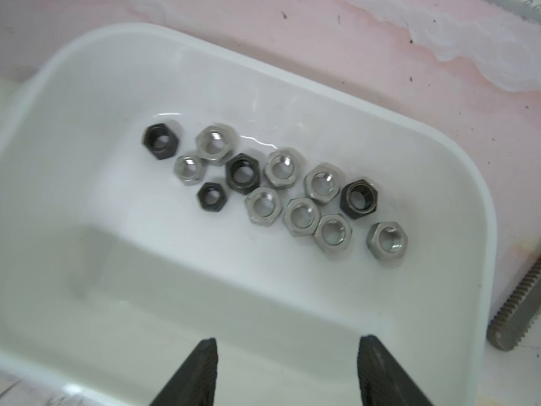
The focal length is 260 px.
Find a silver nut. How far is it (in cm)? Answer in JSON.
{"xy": [301, 219], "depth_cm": 18.8}
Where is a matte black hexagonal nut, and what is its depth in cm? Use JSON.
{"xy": [159, 137], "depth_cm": 19.2}
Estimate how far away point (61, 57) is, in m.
0.137
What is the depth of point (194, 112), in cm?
20.0
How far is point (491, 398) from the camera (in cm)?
17.9
